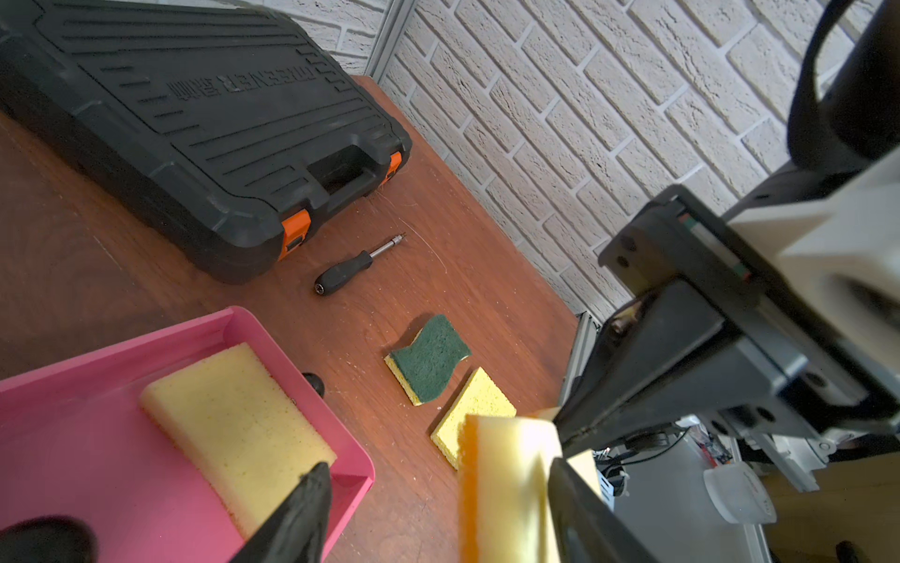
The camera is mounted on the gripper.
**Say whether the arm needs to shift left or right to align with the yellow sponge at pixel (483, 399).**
right

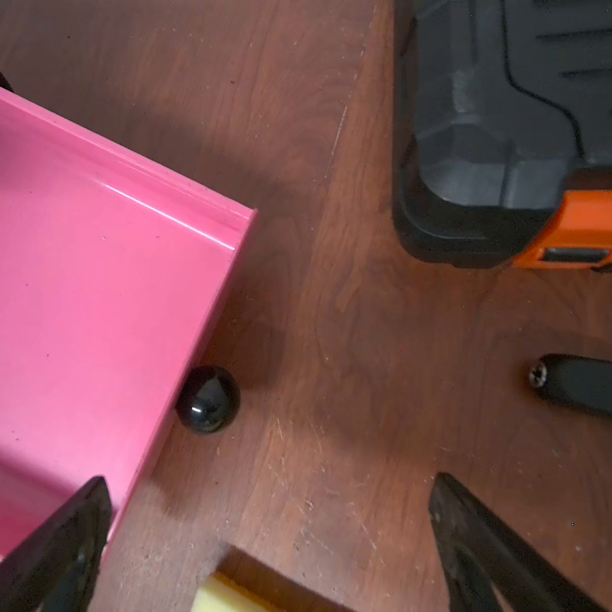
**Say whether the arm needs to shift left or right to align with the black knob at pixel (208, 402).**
left

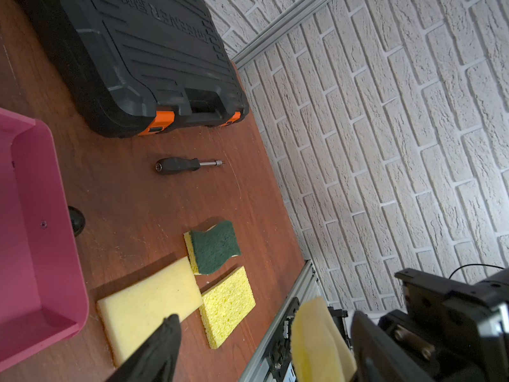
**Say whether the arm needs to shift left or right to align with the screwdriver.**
left

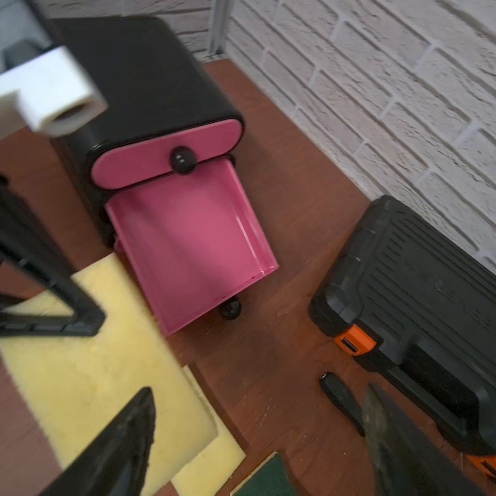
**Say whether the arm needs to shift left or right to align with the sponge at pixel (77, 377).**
left

